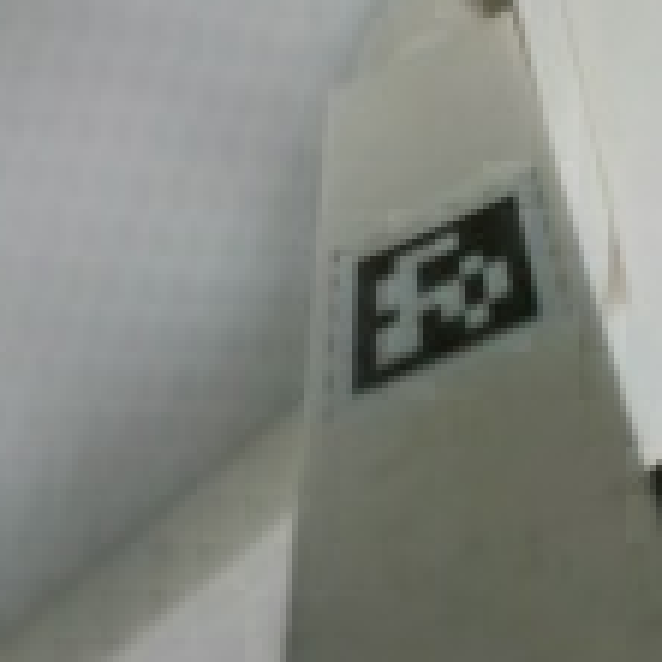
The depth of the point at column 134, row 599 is 19.1 centimetres.
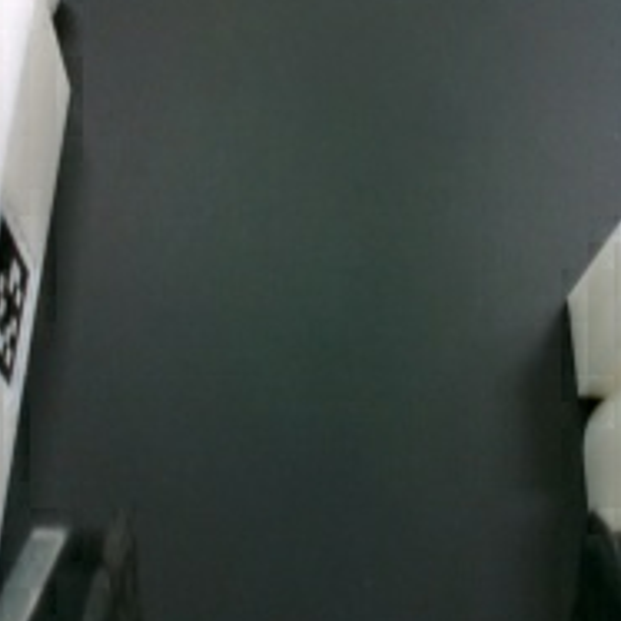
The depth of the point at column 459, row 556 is 15.5 centimetres.
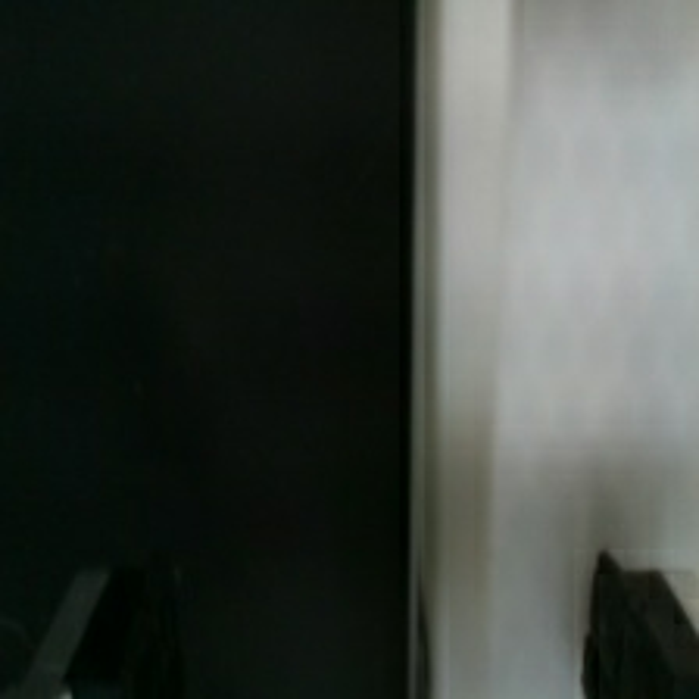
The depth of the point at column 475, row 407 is 8.7 centimetres.
